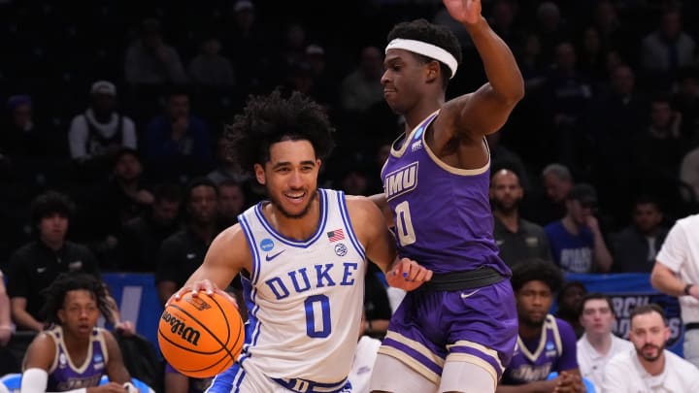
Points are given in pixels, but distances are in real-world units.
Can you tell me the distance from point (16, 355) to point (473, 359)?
185 inches

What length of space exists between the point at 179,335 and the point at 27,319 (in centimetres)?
447

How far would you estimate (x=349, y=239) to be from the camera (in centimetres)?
549

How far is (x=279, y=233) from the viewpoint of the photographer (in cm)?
546

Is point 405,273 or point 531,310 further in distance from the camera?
point 531,310

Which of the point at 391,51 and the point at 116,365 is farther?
the point at 116,365

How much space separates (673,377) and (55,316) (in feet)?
14.2

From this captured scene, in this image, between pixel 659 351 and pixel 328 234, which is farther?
pixel 659 351

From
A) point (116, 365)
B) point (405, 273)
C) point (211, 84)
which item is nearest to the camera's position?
point (405, 273)

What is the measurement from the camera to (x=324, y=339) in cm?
540

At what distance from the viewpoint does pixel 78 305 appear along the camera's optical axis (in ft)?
27.5

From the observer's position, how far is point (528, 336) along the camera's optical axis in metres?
8.66

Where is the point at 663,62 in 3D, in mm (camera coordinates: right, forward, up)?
(3845, 14906, 1640)

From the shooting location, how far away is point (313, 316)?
212 inches

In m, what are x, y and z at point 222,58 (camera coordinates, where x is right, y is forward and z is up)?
(-1.42, 13.62, 1.54)

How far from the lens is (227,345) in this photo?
16.8ft

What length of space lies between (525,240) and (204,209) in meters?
2.63

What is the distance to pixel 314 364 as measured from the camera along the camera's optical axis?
5.38 metres

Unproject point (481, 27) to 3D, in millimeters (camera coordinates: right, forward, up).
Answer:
(527, 4875, 676)

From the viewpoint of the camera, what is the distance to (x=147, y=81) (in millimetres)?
13219

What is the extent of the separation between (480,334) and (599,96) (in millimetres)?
9064

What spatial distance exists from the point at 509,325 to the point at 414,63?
1.29 meters

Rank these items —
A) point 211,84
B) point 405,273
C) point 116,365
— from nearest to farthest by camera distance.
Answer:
point 405,273, point 116,365, point 211,84
